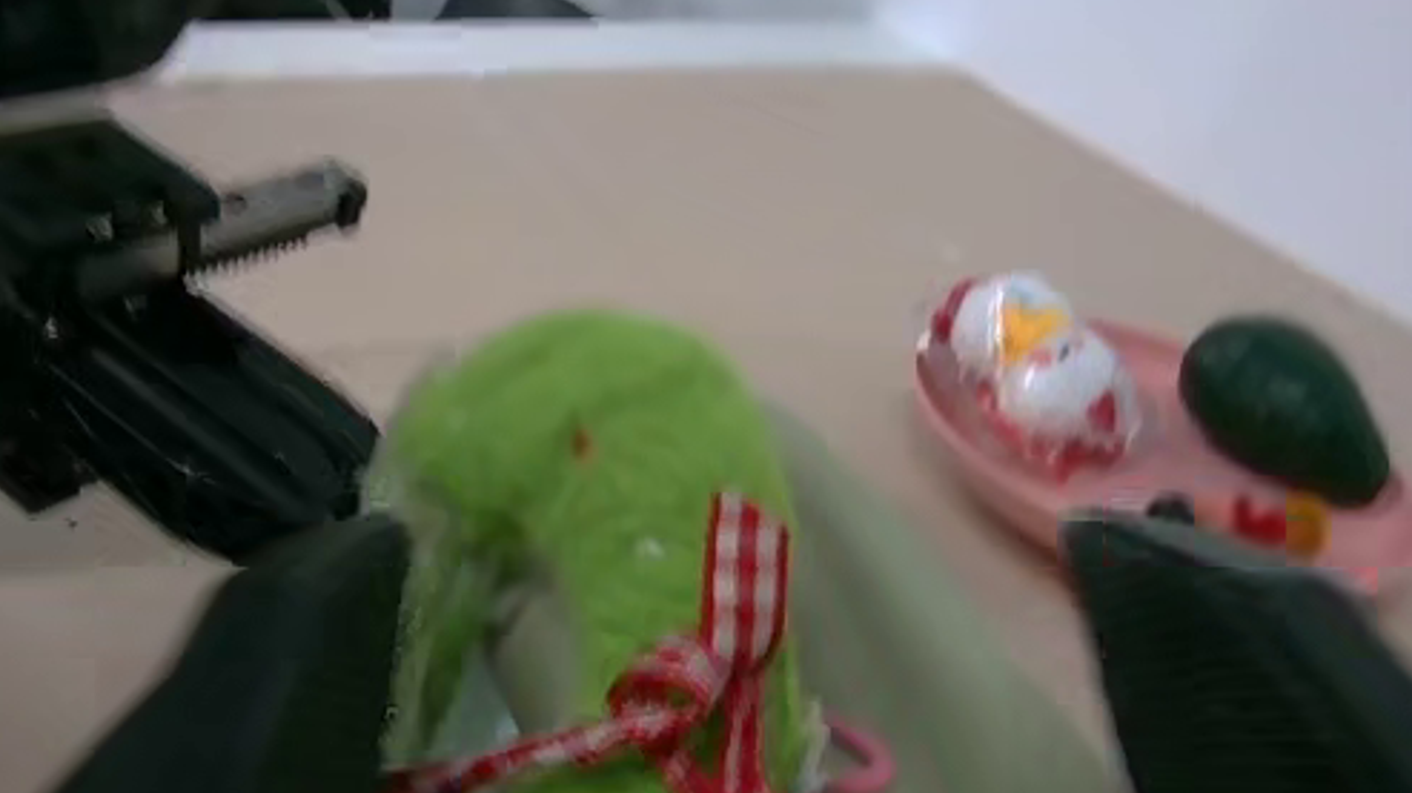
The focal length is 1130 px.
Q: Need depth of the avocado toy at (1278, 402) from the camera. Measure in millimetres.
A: 425
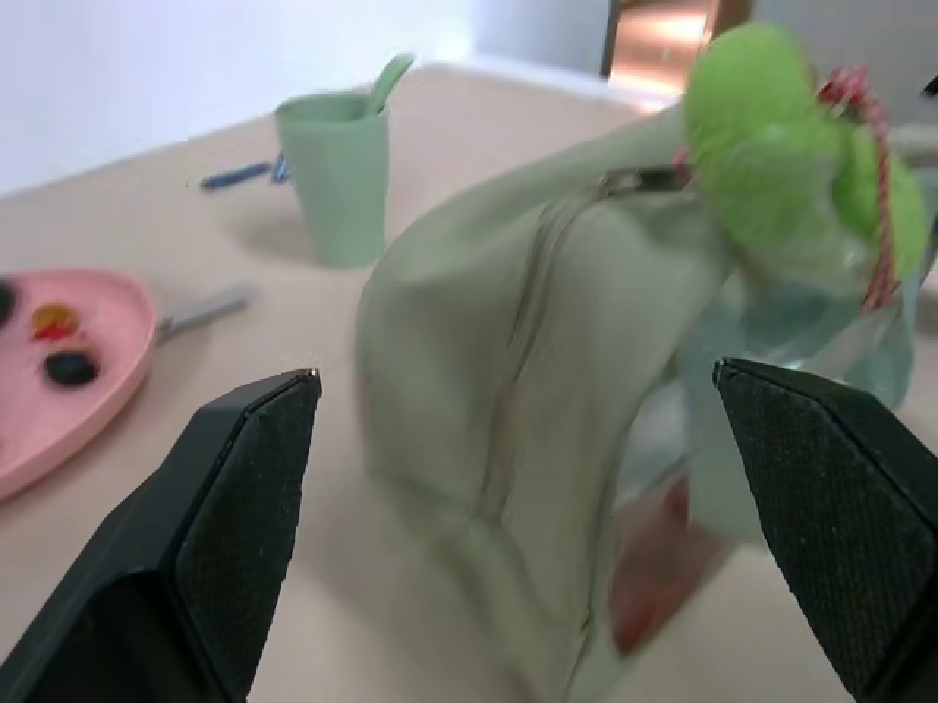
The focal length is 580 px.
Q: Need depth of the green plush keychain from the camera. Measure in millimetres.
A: 114
